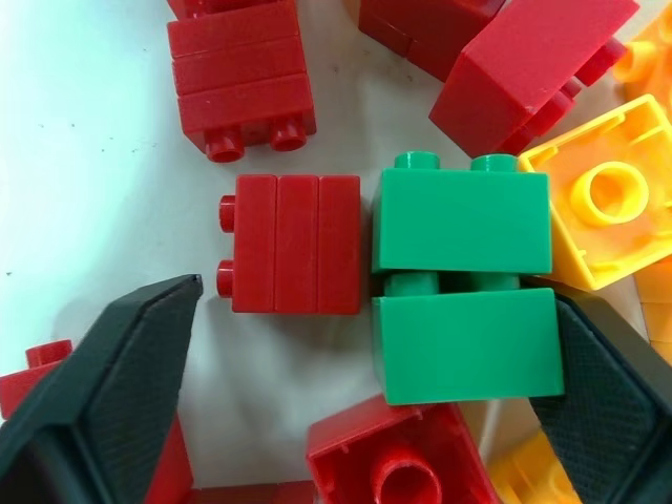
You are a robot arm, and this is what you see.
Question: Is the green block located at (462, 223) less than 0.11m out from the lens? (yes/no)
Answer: Yes.

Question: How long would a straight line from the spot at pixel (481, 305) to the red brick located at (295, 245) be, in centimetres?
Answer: 3.9cm.

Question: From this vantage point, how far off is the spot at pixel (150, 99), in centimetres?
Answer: 11.5cm.

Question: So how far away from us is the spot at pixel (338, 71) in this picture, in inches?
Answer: 4.4in.

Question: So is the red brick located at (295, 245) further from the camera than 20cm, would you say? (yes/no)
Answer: No.

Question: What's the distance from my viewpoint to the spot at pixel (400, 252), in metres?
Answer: 0.078m.

